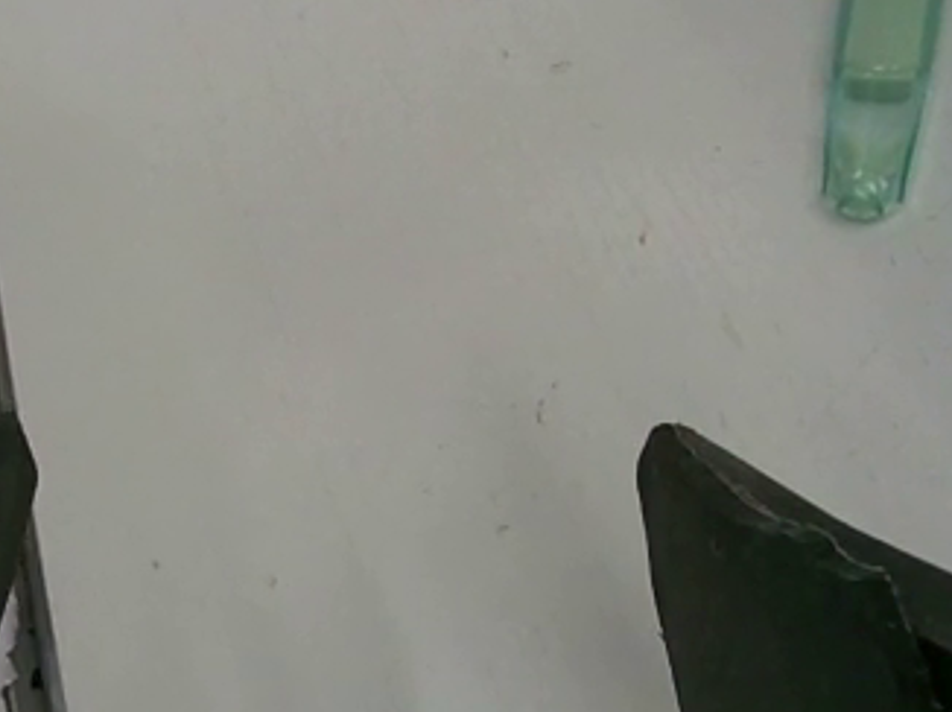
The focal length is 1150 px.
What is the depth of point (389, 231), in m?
0.350
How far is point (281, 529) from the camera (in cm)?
32.2
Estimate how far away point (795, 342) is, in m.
0.293
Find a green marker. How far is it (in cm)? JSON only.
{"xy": [883, 42], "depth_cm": 30.7}
